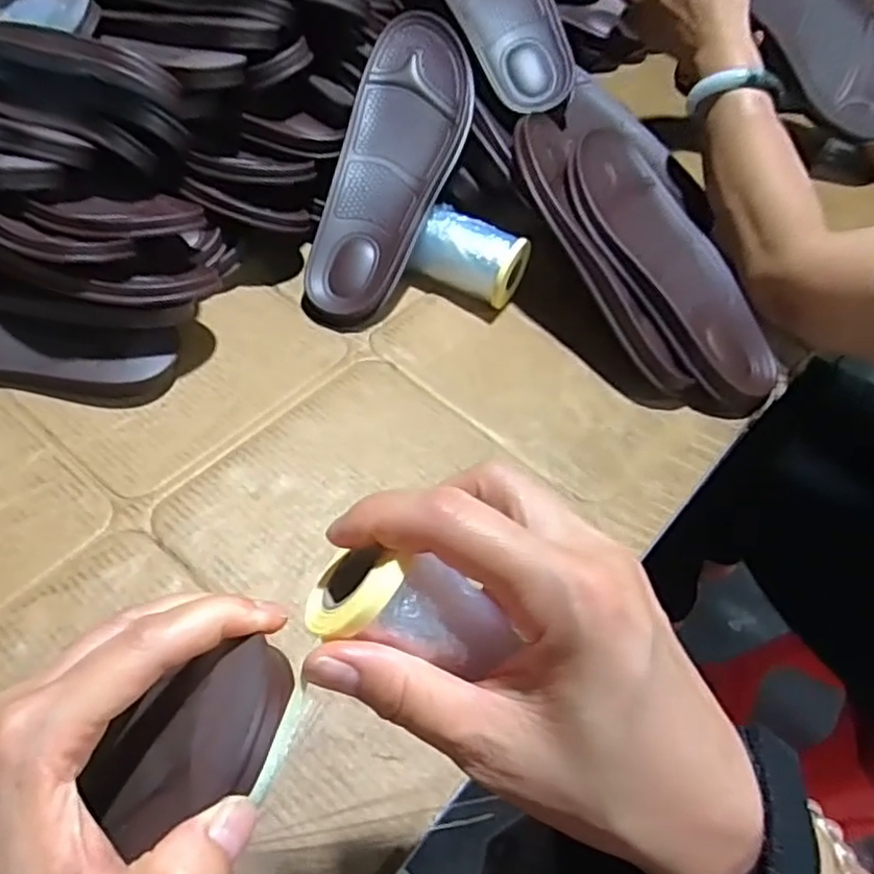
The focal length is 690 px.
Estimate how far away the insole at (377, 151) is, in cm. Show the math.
Edge pixels: (443, 20), (341, 328)
Physical size ≈ 27.9 cm
Size in pixels = √((443 - 341)² + (328 - 20)²) = 324 px
Depth = focal length · physical size / size in pixels = 690 · 27.9 / 324 = 59.4 cm
